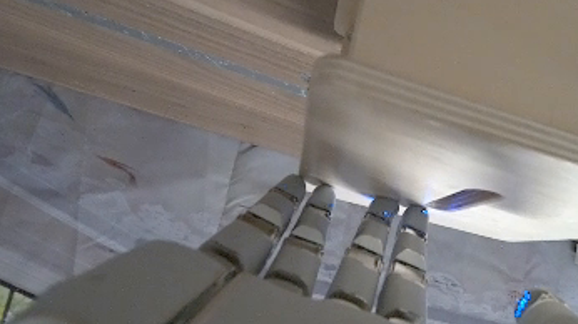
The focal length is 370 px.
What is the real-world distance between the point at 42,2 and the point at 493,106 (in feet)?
1.107

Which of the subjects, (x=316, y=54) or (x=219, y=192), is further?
(x=219, y=192)

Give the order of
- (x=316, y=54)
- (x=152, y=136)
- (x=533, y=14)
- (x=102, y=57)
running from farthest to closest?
(x=152, y=136)
(x=102, y=57)
(x=316, y=54)
(x=533, y=14)

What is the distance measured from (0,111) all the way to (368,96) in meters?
0.687

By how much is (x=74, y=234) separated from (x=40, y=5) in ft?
1.157

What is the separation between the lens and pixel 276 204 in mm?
122

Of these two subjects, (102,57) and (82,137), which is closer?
(102,57)

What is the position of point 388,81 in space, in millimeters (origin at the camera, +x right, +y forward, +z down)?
(21, 77, -15)

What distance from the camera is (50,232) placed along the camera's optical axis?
23.31 inches

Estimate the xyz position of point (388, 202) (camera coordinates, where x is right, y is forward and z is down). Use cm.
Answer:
(3.9, 14.0, 1.5)

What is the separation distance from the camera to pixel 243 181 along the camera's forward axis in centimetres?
63.9

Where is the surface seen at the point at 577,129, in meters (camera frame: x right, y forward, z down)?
(0.067, 0.076, -0.008)

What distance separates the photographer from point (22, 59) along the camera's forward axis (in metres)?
0.452

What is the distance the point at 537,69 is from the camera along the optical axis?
8.0cm

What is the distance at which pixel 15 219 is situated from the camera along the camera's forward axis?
59.4 centimetres

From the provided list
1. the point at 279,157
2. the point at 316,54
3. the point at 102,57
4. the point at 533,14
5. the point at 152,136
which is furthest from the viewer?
the point at 152,136

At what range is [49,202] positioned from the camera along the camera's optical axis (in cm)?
60.3

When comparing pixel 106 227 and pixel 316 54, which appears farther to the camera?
pixel 106 227

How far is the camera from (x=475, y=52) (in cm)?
8.1

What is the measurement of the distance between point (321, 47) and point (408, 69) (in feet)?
0.561

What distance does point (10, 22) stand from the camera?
14.88 inches

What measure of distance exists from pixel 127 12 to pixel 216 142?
0.236 metres

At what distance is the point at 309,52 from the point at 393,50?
0.178 m
